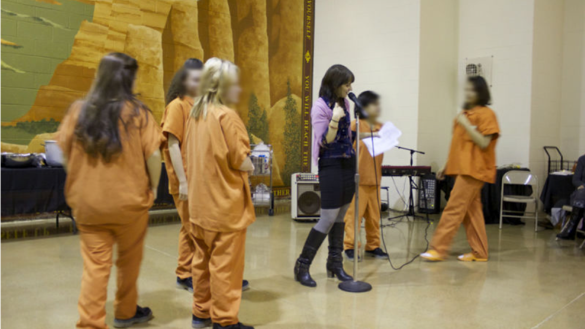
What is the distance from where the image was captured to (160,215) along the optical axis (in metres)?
5.00

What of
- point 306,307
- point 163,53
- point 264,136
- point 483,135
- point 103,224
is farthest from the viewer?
point 264,136

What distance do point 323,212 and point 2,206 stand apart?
2.06 metres

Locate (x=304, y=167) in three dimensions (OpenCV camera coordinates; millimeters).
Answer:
(195, 57, 7520)

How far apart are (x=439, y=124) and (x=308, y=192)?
250 cm

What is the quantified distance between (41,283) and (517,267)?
3.45 metres

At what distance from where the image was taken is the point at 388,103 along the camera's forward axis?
6094 millimetres

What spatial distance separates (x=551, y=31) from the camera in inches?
245

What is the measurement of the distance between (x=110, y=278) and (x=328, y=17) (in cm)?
643

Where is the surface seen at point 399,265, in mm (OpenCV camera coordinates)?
(847, 798, 3613)

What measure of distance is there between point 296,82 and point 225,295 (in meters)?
5.61

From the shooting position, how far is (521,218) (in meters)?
5.86

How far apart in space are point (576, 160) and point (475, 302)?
4.55 m

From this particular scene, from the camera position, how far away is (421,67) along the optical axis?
21.0ft

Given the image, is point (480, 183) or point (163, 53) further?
point (163, 53)

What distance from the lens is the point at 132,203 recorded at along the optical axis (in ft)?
5.45

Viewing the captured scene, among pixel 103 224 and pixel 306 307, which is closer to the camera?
pixel 103 224

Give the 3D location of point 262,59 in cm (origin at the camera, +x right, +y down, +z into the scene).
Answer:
(-45, -157, 685)

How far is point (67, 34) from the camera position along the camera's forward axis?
4.51 metres

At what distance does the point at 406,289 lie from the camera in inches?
118

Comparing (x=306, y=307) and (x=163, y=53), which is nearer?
(x=306, y=307)

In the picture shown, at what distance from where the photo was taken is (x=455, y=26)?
6.84 metres

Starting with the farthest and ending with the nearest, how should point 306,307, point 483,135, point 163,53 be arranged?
point 163,53
point 483,135
point 306,307
